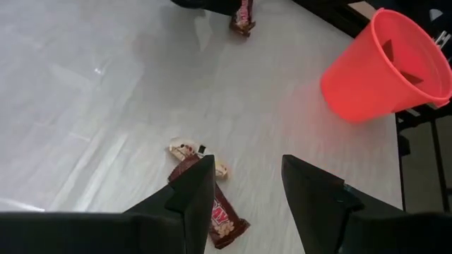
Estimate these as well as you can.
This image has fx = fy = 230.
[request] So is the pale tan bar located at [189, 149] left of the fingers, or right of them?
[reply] Going by the photo, left.
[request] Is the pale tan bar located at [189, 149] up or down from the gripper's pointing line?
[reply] Shift down.
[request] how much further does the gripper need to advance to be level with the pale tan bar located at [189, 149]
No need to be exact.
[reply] 13 centimeters from the fingertips.
